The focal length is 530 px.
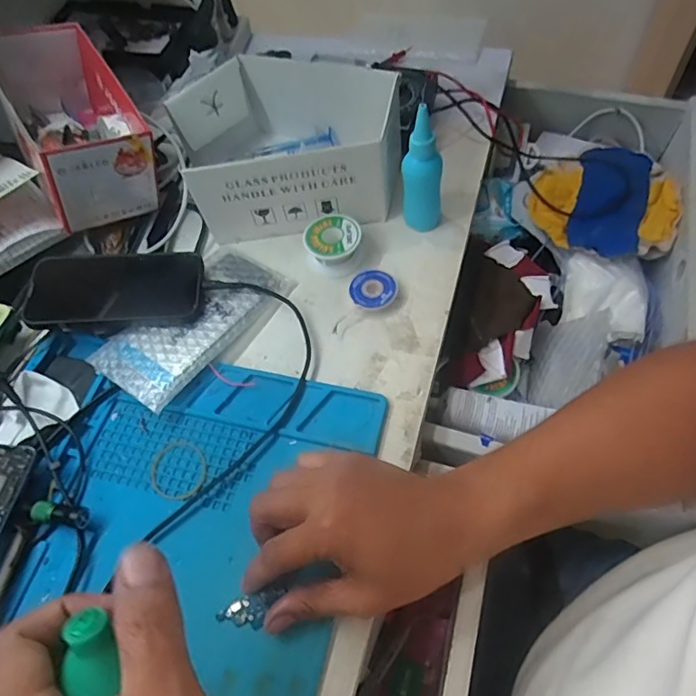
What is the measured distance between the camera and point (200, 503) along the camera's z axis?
39.2cm

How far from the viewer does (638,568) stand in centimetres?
38.0

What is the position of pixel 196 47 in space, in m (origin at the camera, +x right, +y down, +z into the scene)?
(-0.182, -0.361, 0.630)

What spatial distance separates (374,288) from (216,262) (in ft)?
0.512

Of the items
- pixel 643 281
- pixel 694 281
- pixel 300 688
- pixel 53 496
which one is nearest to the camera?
pixel 300 688

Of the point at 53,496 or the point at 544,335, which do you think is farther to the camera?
the point at 544,335

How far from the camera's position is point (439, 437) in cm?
42.8

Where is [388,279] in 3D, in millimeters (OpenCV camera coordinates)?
(36, -62, 469)

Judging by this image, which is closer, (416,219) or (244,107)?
(416,219)

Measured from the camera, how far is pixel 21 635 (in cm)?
21.5

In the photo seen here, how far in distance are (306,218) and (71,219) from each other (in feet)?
0.710

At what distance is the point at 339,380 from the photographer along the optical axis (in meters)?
0.436

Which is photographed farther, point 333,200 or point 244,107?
point 244,107

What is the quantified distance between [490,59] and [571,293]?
309mm

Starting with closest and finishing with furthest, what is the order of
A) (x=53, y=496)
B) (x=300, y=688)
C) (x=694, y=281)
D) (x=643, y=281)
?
(x=300, y=688) → (x=53, y=496) → (x=694, y=281) → (x=643, y=281)

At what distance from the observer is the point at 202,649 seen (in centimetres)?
34.1

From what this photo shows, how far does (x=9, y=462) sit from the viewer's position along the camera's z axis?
15.52 inches

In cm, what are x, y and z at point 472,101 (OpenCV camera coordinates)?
(13.5, -26.7, 56.8)

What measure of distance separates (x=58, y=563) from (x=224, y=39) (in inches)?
24.68

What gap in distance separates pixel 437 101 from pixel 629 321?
30.4cm

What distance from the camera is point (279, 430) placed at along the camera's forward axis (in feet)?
1.354

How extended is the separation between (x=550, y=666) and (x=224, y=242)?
447 millimetres

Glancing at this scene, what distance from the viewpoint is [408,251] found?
49.6 centimetres
